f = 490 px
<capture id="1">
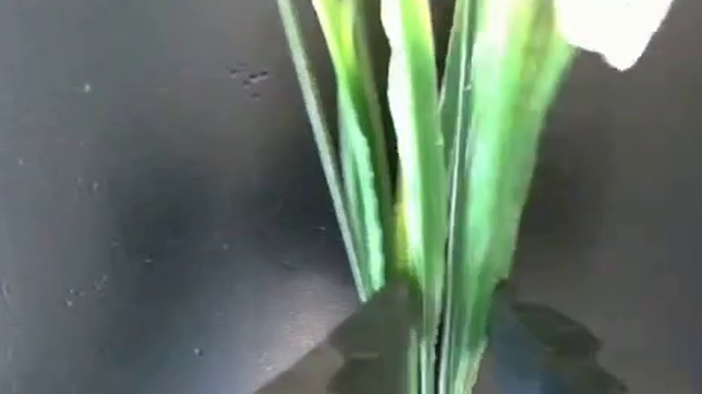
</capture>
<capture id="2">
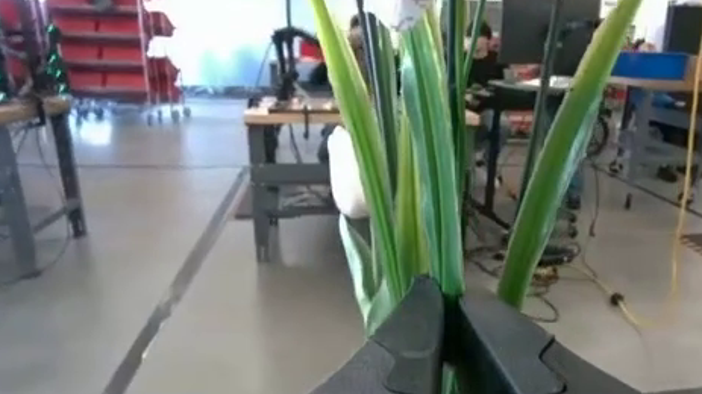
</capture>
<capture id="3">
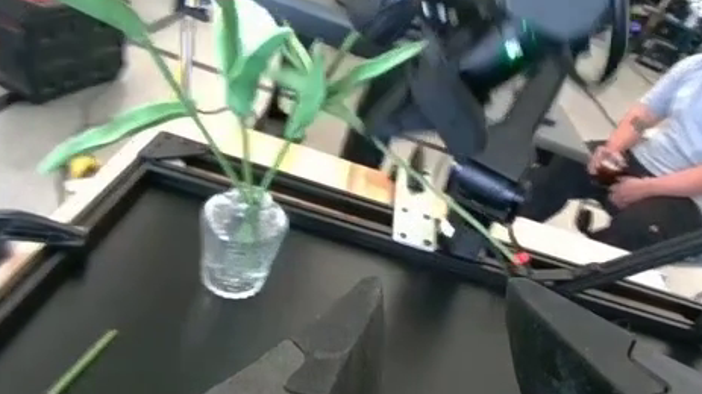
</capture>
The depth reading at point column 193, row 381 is 0.381 metres.
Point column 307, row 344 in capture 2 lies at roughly 2.014 metres from the camera.
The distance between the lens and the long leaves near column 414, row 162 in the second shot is 0.109 metres.
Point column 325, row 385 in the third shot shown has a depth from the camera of 0.061 metres.
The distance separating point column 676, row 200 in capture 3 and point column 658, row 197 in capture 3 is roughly 0.054 metres.
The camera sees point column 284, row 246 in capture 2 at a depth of 2.962 metres.
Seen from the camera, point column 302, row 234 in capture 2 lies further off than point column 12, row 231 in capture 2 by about 0.545 metres.
